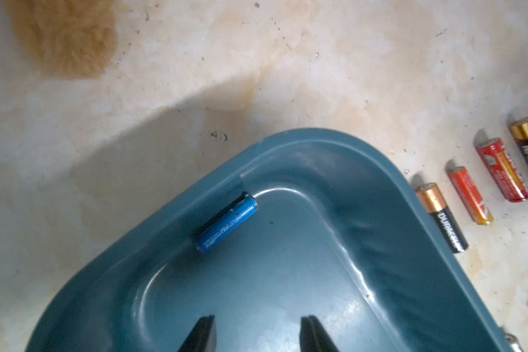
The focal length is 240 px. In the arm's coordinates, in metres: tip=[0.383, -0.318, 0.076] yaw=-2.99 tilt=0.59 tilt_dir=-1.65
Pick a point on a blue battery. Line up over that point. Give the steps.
Blue battery: pixel (219, 230)
Going straight down, the gripper lands at: (251, 288)
Offset right in the image ≈ -0.020 m
Offset up in the image ≈ 0.034 m
Image right, in the arm's axes = (cos(yaw), sin(yaw)) = (cos(-2.99), sin(-2.99)) = (-0.989, -0.151)
Image up, in the arm's axes = (-sin(yaw), cos(yaw)) = (0.151, -0.989)
Move = offset right × image right + offset up × image up = -0.020 × (-0.989, -0.151) + 0.034 × (0.151, -0.989) = (0.025, -0.031) m
New position = tip + move = (0.383, -0.318) + (0.025, -0.031) = (0.408, -0.349) m
Distance to move = √(0.025² + (-0.031)²) = 0.040 m
Lined up to begin with (within 0.02 m)? 0.040 ≥ 0.02, so no
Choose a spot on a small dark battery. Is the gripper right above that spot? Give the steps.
Small dark battery: pixel (429, 193)
Going straight down, the gripper lands at: (251, 288)
Offset right in the image ≈ 0.124 m
Offset up in the image ≈ 0.057 m
Image right, in the arm's axes = (cos(yaw), sin(yaw)) = (cos(-2.99), sin(-2.99)) = (-0.989, -0.151)
Image up, in the arm's axes = (-sin(yaw), cos(yaw)) = (0.151, -0.989)
Move = offset right × image right + offset up × image up = 0.124 × (-0.989, -0.151) + 0.057 × (0.151, -0.989) = (-0.114, -0.075) m
New position = tip + move = (0.383, -0.318) + (-0.114, -0.075) = (0.269, -0.393) m
Distance to move = √((-0.114)² + (-0.075)²) = 0.136 m
Lined up (within 0.02 m)? 0.136 ≥ 0.02, so no
